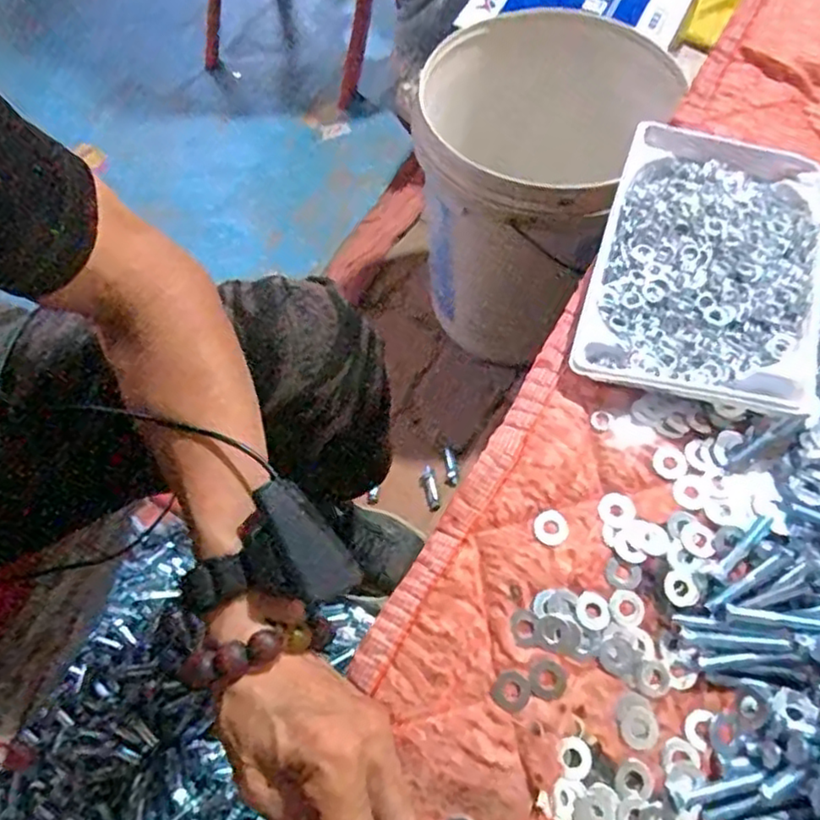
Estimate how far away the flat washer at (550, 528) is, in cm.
42.8
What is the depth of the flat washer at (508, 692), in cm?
39.4
